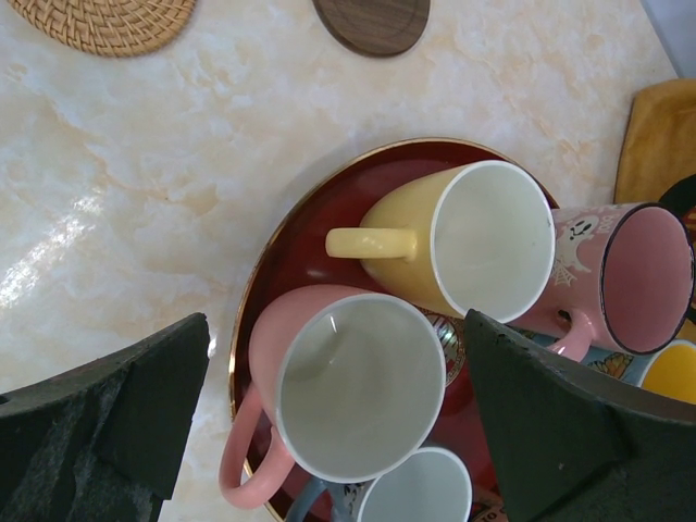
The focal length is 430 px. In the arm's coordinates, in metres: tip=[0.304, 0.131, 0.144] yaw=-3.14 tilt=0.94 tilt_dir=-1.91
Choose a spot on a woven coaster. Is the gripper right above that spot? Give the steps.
Woven coaster: pixel (104, 27)
Going straight down, the gripper lands at: (305, 312)
Gap right in the image ≈ -0.081 m
Gap up in the image ≈ 0.144 m
Image right, in the arm's axes = (cos(yaw), sin(yaw)) = (cos(-3.14), sin(-3.14)) = (-1.000, -0.002)
Image up, in the arm's axes = (-sin(yaw), cos(yaw)) = (0.002, -1.000)
Move = gap right * image right + gap up * image up = -0.081 * (-1.000, -0.002) + 0.144 * (0.002, -1.000) = (0.081, -0.144) m
Target = tip + move = (0.304, 0.131) + (0.081, -0.144) = (0.385, -0.013) m
Length of the move = sqrt(0.081^2 + (-0.144)^2) = 0.165 m
Lined up (within 0.02 m)? 0.165 >= 0.02, so no
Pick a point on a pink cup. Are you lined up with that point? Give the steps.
Pink cup: pixel (346, 361)
Going straight down, the gripper lands at: (305, 312)
Gap right in the image ≈ 0.053 m
Gap up in the image ≈ -0.040 m
Image right, in the arm's axes = (cos(yaw), sin(yaw)) = (cos(-3.14), sin(-3.14)) = (-1.000, -0.002)
Image up, in the arm's axes = (-sin(yaw), cos(yaw)) = (0.002, -1.000)
Move = gap right * image right + gap up * image up = 0.053 * (-1.000, -0.002) + (-0.040) * (0.002, -1.000) = (-0.053, 0.040) m
Target = tip + move = (0.304, 0.131) + (-0.053, 0.040) = (0.251, 0.171) m
Length of the move = sqrt((-0.053)^2 + 0.040^2) = 0.066 m
Lined up (within 0.02 m)? 0.066 >= 0.02, so no
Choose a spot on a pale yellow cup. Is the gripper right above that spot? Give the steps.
Pale yellow cup: pixel (460, 239)
Going straight down, the gripper lands at: (305, 312)
Gap right in the image ≈ 0.119 m
Gap up in the image ≈ 0.037 m
Image right, in the arm's axes = (cos(yaw), sin(yaw)) = (cos(-3.14), sin(-3.14)) = (-1.000, -0.002)
Image up, in the arm's axes = (-sin(yaw), cos(yaw)) = (0.002, -1.000)
Move = gap right * image right + gap up * image up = 0.119 * (-1.000, -0.002) + 0.037 * (0.002, -1.000) = (-0.119, -0.037) m
Target = tip + move = (0.304, 0.131) + (-0.119, -0.037) = (0.185, 0.094) m
Length of the move = sqrt((-0.119)^2 + (-0.037)^2) = 0.125 m
Lined up (within 0.02 m)? 0.125 >= 0.02, so no
